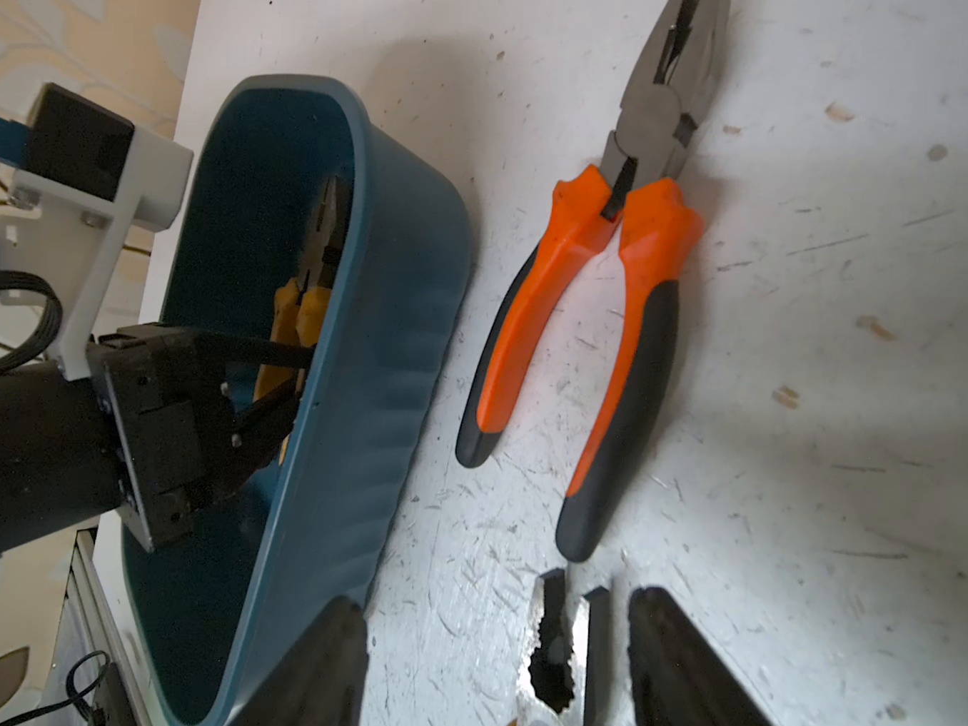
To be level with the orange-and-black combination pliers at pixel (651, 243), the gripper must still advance 6.7 cm.
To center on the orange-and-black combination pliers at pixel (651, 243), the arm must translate right.
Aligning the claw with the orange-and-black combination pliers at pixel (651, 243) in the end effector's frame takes 4.4 cm to the right and 5.4 cm up.
